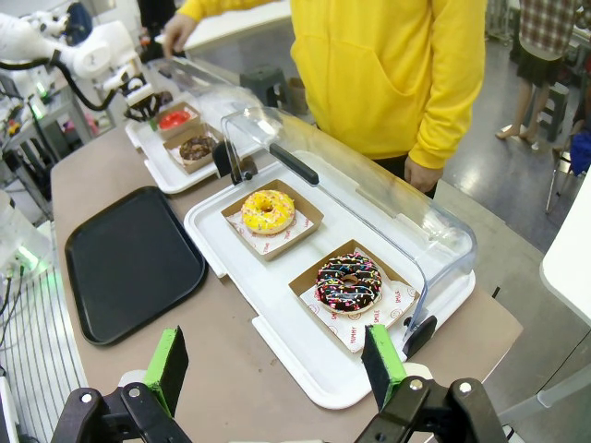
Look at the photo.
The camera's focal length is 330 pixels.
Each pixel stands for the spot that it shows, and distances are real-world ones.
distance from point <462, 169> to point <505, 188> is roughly 1.0 feet
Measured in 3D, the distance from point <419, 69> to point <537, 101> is 6.7 feet.
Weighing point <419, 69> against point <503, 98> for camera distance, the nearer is point <419, 69>.
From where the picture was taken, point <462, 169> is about 6.2 feet away.
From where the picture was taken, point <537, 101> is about 5.9 feet away.
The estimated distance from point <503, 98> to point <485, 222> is 5.9 feet.
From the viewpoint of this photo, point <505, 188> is 5.6 feet away.
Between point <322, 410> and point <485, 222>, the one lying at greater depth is point <485, 222>.
